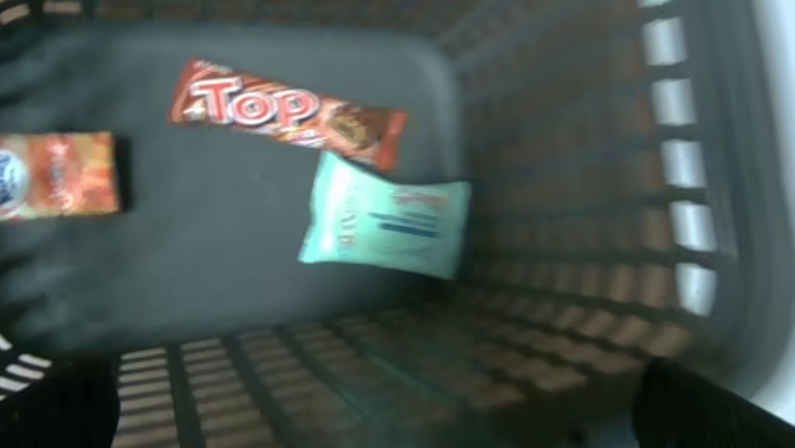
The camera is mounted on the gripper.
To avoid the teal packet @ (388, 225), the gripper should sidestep left.
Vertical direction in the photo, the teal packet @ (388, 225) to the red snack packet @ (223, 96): up.
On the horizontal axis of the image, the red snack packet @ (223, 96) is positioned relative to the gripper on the left.
